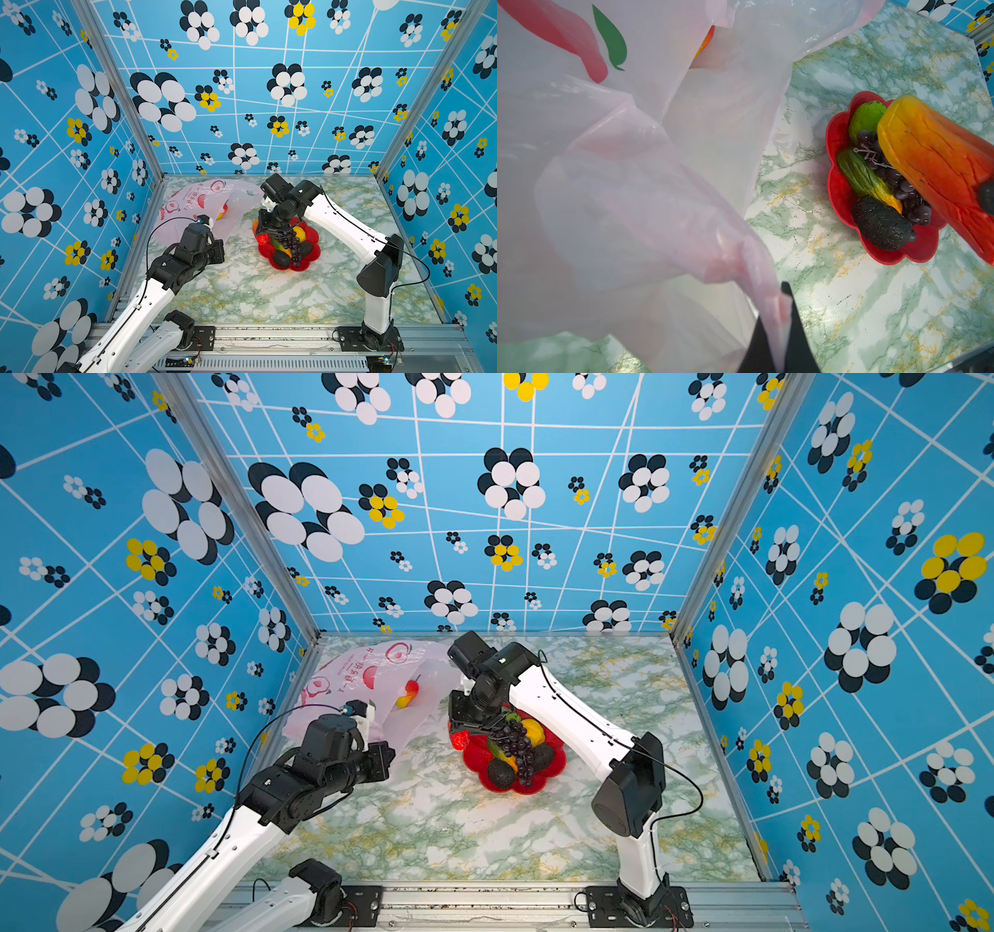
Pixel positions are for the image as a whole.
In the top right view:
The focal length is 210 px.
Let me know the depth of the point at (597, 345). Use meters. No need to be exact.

Around 0.23 m.

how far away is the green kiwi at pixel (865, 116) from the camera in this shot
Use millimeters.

Around 281 mm.

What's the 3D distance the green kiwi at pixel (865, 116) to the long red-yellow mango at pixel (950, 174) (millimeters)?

Around 199 mm.

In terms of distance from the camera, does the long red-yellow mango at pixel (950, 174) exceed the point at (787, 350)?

Yes.

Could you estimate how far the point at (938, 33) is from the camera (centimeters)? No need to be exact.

Around 47 cm.

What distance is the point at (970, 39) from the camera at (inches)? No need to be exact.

Around 21 in.

